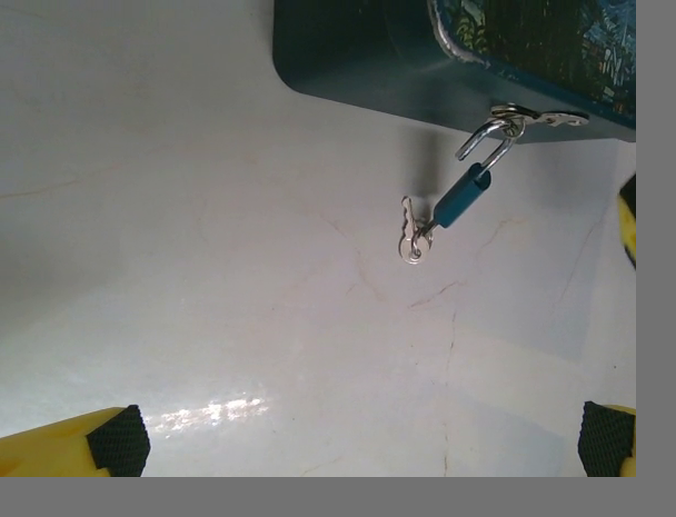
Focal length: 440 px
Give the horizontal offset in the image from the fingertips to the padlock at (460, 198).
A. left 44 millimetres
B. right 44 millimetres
B

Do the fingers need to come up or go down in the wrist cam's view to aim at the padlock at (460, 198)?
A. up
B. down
A

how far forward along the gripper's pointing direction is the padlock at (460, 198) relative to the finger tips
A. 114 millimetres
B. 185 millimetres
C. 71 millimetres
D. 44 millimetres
A

